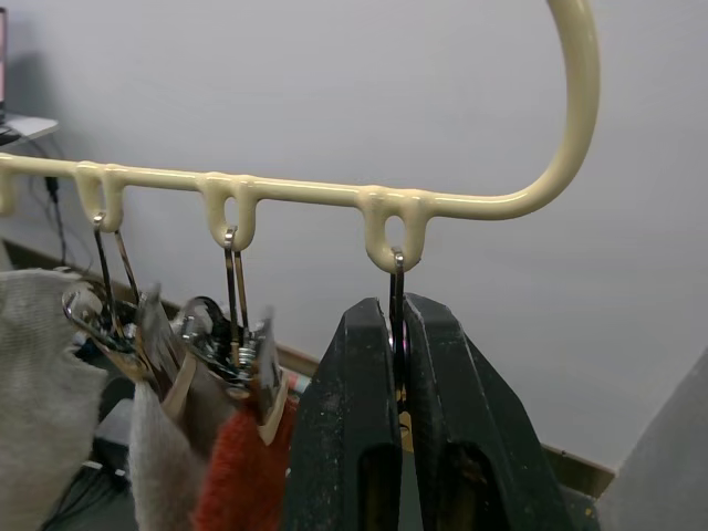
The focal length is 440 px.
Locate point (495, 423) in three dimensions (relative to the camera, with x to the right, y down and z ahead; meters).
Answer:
(0.021, 0.024, 0.063)

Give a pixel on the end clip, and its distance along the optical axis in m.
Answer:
(397, 289), 0.100 m

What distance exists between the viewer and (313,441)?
0.205 feet

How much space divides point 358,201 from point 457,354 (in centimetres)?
4.5

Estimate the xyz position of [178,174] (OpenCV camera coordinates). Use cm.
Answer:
(-5.2, -2.6, 12.8)

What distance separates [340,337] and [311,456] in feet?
0.08

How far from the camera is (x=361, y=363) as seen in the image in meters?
0.07

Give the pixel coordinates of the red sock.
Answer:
(246, 477)

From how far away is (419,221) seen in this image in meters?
0.10

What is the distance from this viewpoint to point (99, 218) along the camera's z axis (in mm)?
127

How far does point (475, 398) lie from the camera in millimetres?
67

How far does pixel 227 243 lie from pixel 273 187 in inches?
0.82

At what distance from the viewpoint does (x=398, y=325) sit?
9.2cm

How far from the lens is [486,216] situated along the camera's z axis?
0.338ft

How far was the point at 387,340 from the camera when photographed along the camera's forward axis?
3.11 inches
